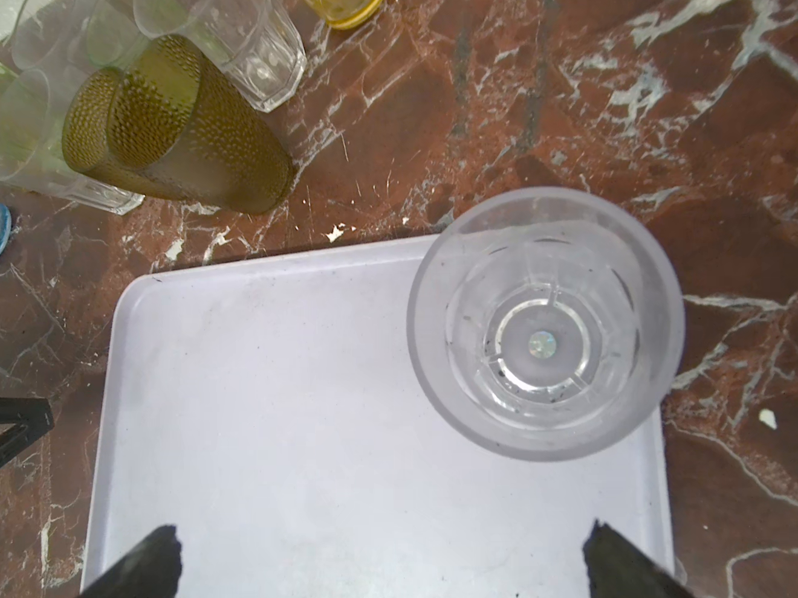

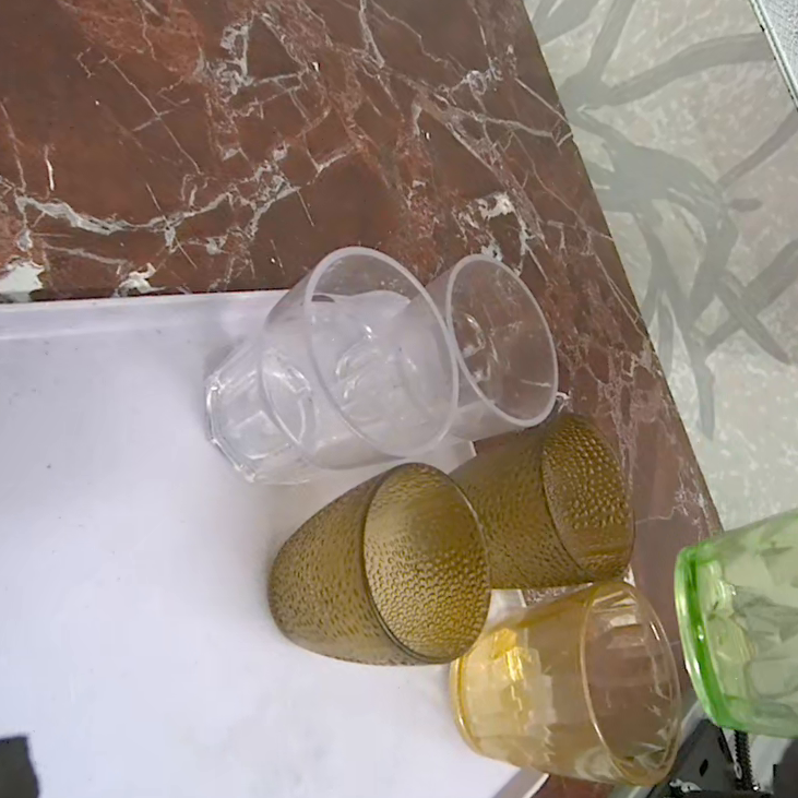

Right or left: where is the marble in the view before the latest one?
right
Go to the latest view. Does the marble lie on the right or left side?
left
